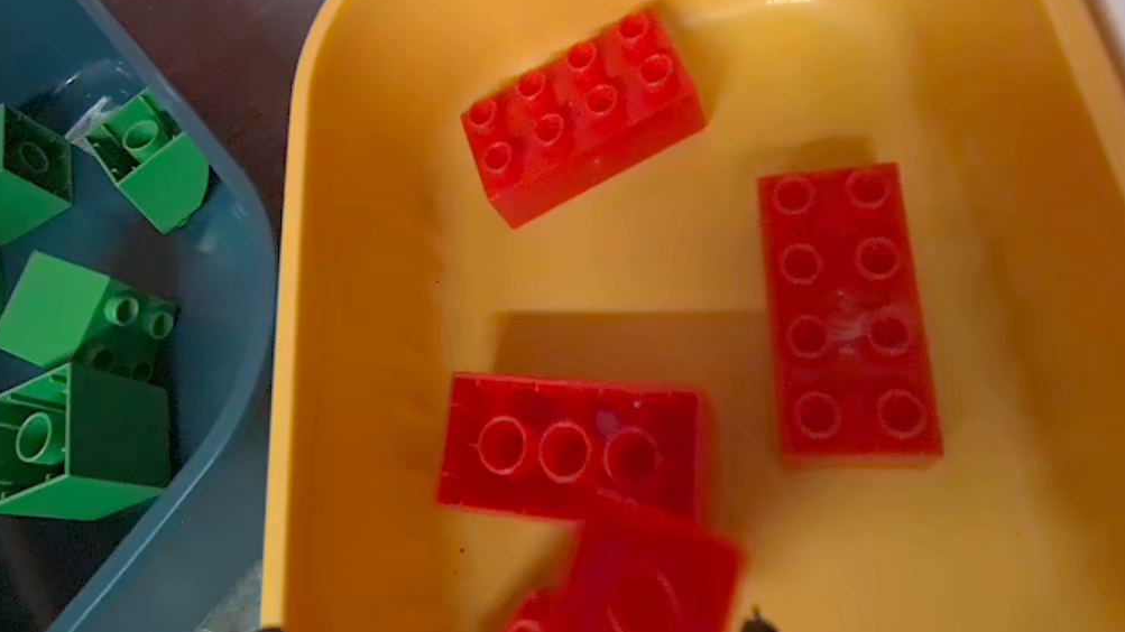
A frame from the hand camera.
To carry the green brick seen at (1, 167) over to the red lego seen at (584, 115), should the arm head toward the right side of the frame?

yes

Suppose I flip the picture like a mirror. Where does the green brick seen at (1, 167) land relative to the red lego seen at (584, 115): right or left?

right

